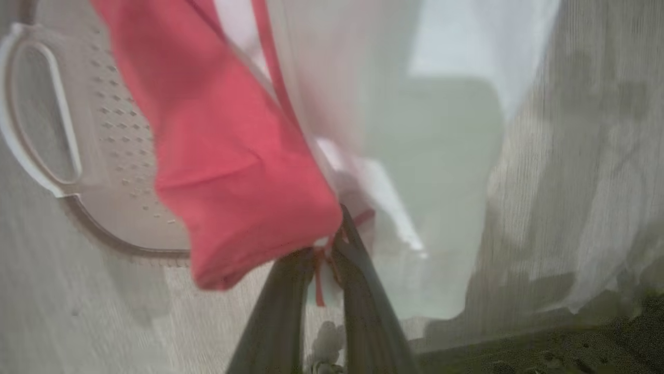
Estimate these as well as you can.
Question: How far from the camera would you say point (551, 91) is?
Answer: The z-distance from the camera to point (551, 91) is 24.1 centimetres.

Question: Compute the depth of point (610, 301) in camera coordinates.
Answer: Relative to the camera, point (610, 301) sits at a depth of 30.6 centimetres.

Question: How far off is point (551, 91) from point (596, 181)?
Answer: The 3D distance between point (596, 181) and point (551, 91) comes to 11.8 centimetres.

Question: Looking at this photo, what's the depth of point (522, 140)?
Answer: Point (522, 140) is at a depth of 24.9 centimetres.

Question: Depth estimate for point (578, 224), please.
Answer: The distance between the lens and point (578, 224) is 27.7 centimetres.

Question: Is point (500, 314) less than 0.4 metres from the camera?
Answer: Yes.

